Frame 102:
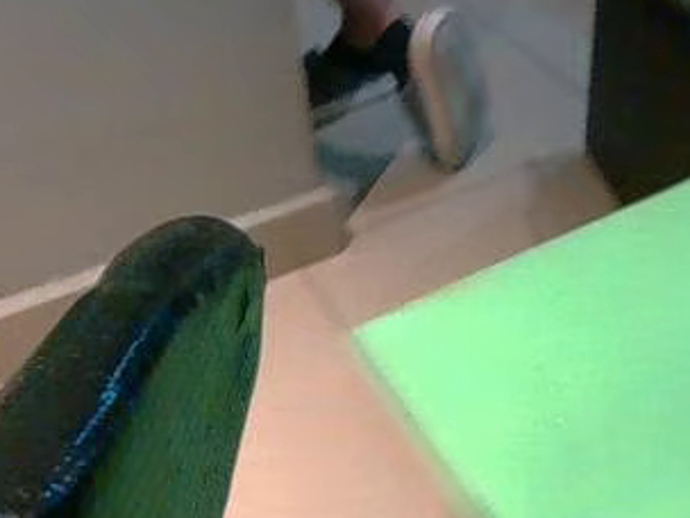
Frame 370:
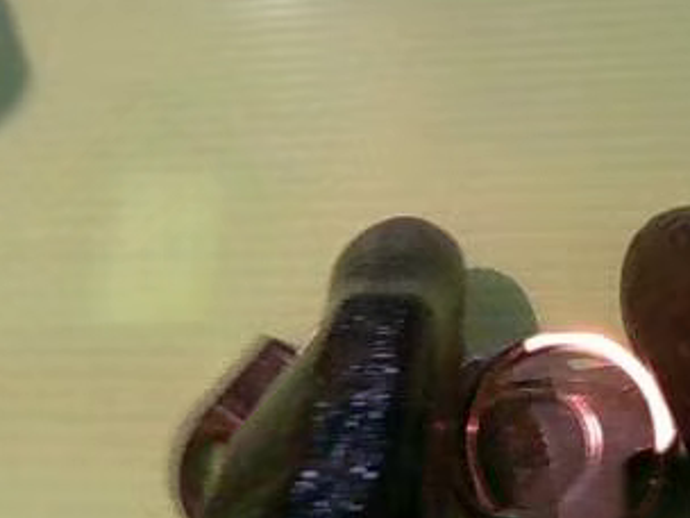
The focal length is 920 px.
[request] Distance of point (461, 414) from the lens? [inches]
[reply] Point (461, 414) has a depth from the camera of 3.8 in.
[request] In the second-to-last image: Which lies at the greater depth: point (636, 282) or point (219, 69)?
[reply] Comparing point (636, 282) with point (219, 69), the object at greater depth is point (219, 69).
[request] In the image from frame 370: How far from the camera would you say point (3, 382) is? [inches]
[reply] The range from the camera to point (3, 382) is 4.7 in.
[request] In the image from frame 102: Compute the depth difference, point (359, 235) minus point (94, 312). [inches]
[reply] Measured from the camera, point (359, 235) sits behind point (94, 312) by 41.8 in.
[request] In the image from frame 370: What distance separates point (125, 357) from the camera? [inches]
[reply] From where the picture was taken, point (125, 357) is about 4.5 in away.
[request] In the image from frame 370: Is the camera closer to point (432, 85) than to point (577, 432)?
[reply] No.
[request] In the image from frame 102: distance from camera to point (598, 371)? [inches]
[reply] Along the camera's viewing axis, point (598, 371) is 10.8 in out.
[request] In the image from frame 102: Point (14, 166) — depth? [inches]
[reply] Along the camera's viewing axis, point (14, 166) is 36.5 in out.
